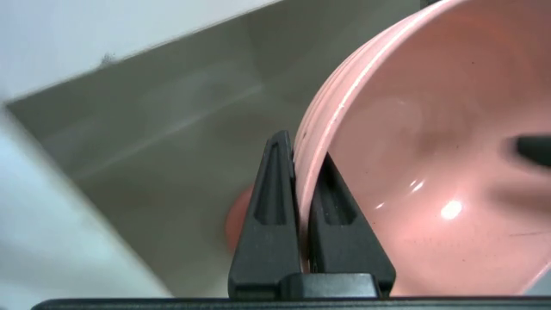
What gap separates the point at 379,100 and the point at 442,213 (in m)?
0.078

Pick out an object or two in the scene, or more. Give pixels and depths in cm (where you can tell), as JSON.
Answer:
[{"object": "small pink dish", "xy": [237, 215]}, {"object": "pink bowl", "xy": [430, 155], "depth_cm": 16.1}]

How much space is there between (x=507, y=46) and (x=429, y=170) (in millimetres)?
70

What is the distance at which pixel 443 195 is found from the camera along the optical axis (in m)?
0.162

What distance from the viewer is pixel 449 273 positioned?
15.0cm

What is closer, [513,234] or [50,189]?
[50,189]

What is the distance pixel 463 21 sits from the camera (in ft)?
0.362

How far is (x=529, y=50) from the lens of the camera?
4.76 inches

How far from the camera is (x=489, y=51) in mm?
124

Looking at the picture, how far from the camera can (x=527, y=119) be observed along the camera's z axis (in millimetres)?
140

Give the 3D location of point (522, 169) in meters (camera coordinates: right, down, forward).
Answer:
(0.130, 0.004, 0.148)

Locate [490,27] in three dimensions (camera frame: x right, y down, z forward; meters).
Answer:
(0.086, -0.054, 0.113)

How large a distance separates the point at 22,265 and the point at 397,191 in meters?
0.181

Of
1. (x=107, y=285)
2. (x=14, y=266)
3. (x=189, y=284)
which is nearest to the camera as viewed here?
(x=14, y=266)

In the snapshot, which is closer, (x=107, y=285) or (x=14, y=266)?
(x=14, y=266)

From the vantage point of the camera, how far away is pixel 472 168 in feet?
0.519

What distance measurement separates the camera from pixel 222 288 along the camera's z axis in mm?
341

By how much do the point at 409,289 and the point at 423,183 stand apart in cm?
5.9
